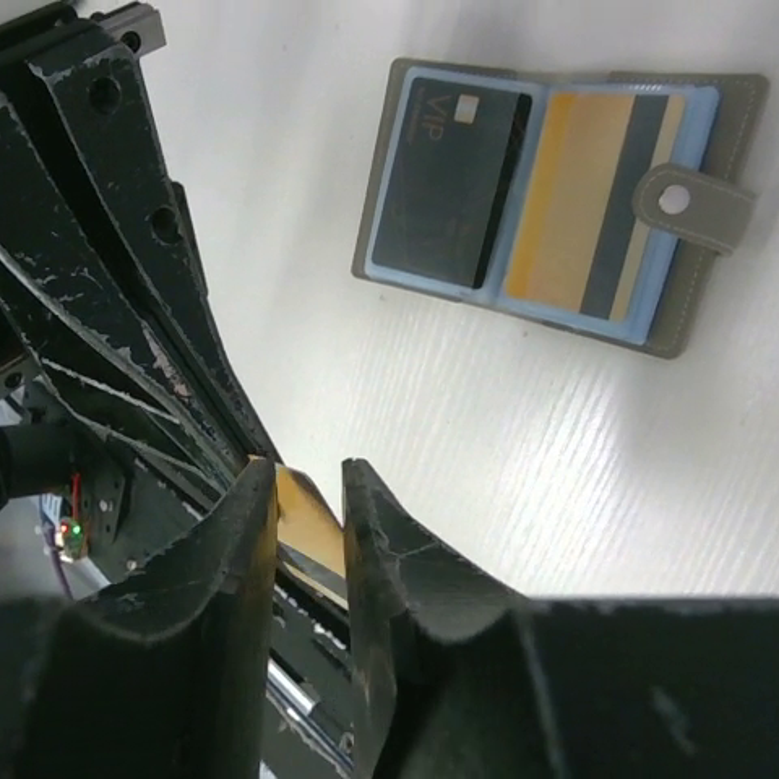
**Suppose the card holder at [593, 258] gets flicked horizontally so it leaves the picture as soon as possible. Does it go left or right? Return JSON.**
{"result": "right"}

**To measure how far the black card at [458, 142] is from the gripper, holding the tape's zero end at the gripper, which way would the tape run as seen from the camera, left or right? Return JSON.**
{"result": "right"}

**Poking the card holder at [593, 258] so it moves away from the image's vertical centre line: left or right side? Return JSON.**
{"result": "left"}

